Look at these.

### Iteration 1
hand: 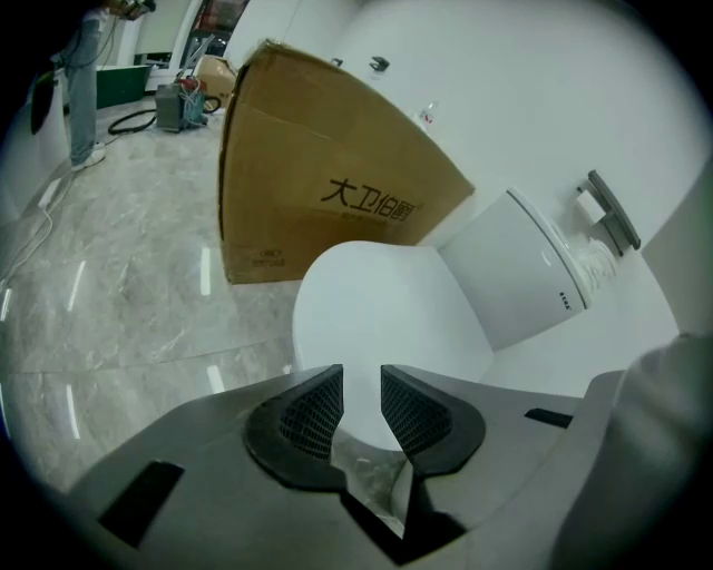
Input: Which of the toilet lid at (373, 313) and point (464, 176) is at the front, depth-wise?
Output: The toilet lid at (373, 313)
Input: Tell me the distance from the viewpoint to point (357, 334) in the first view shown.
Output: 21.6 cm

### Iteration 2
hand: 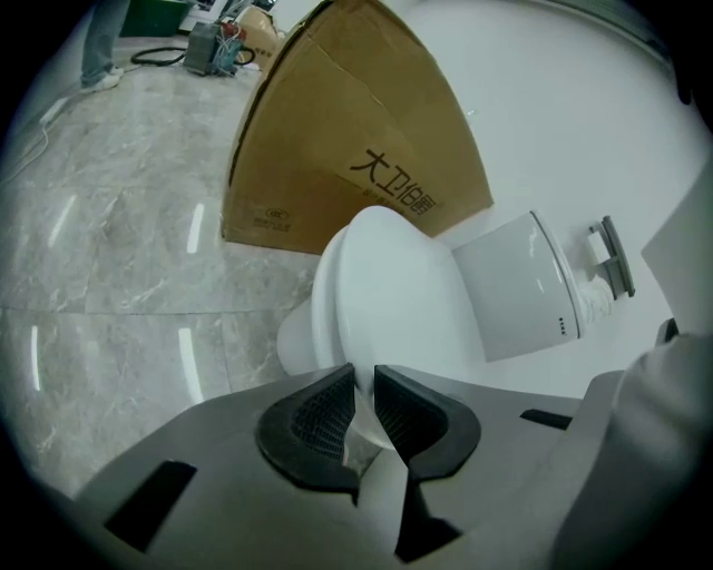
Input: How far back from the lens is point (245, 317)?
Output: 40.9 cm
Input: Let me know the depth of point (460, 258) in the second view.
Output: 44.9 cm

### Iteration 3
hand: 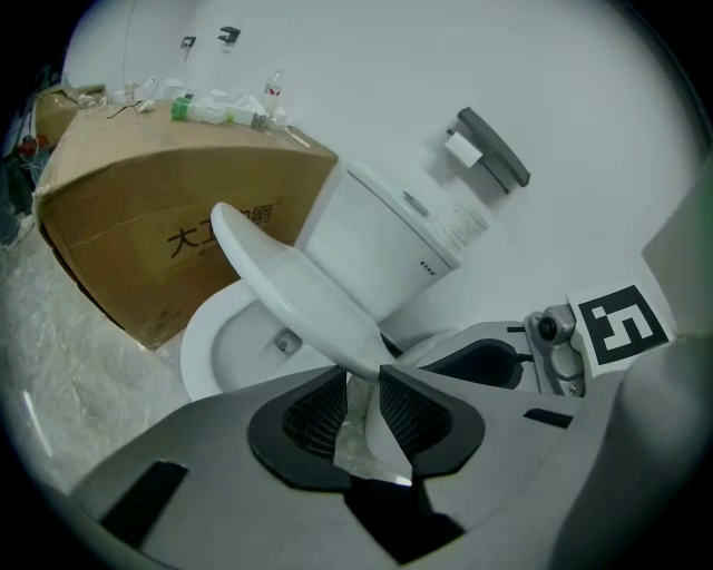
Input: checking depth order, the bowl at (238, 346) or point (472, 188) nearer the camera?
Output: The bowl at (238, 346)
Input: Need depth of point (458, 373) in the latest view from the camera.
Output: 13.9 cm
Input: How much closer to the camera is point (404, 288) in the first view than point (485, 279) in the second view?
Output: 8.8 cm
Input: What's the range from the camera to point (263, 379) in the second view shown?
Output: 38.1 cm
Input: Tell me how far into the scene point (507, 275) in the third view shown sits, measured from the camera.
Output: 53.8 cm
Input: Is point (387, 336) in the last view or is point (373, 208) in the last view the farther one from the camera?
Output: Point (387, 336) in the last view
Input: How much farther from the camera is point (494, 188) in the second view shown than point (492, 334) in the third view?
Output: 44.0 cm
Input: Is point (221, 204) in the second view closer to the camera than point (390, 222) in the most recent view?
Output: No
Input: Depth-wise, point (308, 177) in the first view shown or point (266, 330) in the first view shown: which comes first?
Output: Point (308, 177) in the first view shown
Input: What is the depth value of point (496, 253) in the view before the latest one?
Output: 38.2 cm
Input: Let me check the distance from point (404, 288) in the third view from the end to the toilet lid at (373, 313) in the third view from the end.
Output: 9.6 cm
